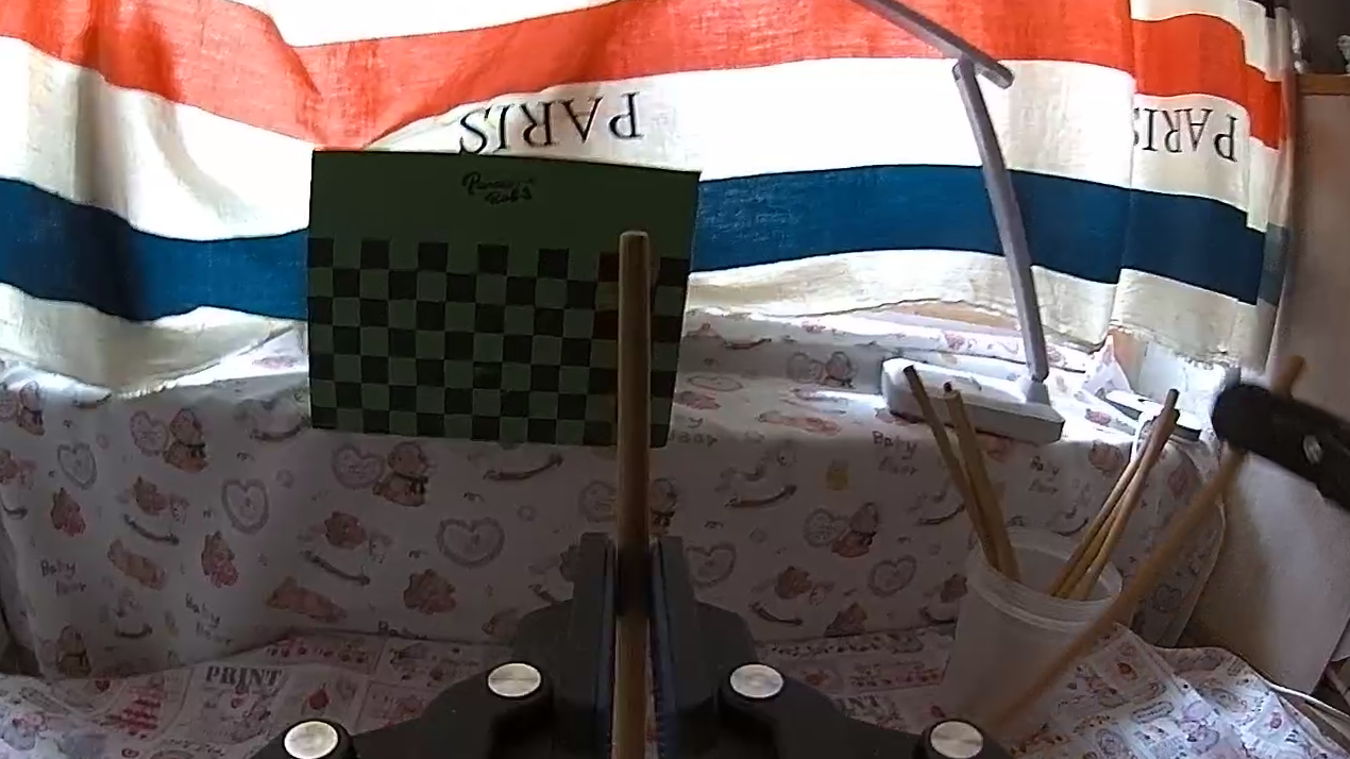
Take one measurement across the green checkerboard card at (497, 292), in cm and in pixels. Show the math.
Real size ≈ 12.9 cm
Edge pixels: (489, 440), (505, 158)
Size in pixels = √((505 - 489)² + (440 - 158)²) = 282 px
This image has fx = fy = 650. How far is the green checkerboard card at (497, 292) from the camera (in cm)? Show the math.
Distance = focal length · real size / size in pixels = 650 · 12.9 / 282 = 29.7 cm
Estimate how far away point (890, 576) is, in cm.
38.9
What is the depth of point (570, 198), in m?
0.271
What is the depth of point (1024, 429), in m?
0.369
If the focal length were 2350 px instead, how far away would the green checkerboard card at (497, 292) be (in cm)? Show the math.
Distance = focal length · real size / size in pixels = 2350 · 12.9 / 282 = 107.5 cm
